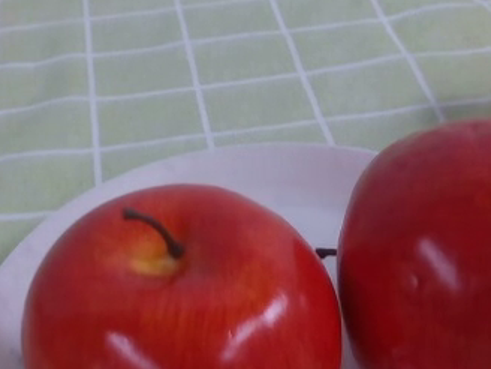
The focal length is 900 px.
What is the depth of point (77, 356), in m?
0.206
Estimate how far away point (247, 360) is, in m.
0.200
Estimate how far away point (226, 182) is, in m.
0.334
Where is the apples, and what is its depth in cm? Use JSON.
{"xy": [178, 338], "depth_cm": 19.9}
